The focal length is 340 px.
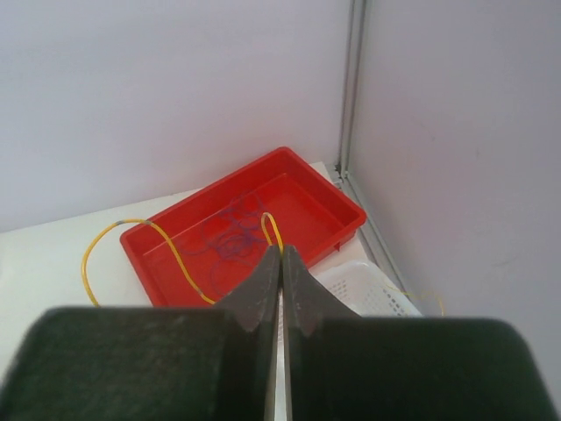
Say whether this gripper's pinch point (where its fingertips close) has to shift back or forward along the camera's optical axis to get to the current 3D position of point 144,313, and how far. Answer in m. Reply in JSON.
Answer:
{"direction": "back", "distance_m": 0.115}

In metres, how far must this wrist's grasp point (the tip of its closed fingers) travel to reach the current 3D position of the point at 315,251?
0.513

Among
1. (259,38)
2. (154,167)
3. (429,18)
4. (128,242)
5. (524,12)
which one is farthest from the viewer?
(154,167)

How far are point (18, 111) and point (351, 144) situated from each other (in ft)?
2.320

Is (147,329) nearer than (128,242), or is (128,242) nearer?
(147,329)

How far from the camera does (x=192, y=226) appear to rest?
0.798 metres

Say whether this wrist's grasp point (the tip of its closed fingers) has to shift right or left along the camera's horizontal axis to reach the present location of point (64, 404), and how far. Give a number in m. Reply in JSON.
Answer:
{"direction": "left", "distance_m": 0.017}

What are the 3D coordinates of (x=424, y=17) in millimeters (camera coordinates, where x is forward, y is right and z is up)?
(471, 199, 275)

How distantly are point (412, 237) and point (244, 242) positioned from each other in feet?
1.147

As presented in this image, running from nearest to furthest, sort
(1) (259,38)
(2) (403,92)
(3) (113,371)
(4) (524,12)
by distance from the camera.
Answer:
(3) (113,371) → (4) (524,12) → (2) (403,92) → (1) (259,38)

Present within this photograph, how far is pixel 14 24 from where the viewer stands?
1.749 ft

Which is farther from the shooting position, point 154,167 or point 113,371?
point 154,167

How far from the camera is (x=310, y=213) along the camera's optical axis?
80.2 cm

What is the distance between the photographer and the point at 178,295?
0.694 m

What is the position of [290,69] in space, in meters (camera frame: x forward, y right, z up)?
(0.702, 0.019, 0.299)

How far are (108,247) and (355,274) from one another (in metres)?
0.562

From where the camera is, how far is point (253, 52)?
0.656 metres

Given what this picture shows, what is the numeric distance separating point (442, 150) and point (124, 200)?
2.385 ft

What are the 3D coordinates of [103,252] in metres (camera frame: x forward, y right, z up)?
(0.780, -0.408, -0.085)

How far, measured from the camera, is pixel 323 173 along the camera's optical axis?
900 mm

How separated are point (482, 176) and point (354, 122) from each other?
1.387 ft

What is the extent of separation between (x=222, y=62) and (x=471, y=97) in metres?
0.448

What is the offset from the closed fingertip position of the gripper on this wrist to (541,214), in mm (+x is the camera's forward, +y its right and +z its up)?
(207, 275, 18)

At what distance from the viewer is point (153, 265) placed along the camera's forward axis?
74.3 centimetres

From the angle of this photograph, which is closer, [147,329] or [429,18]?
[147,329]

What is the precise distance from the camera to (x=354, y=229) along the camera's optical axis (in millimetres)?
685

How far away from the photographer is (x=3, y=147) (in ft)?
2.223
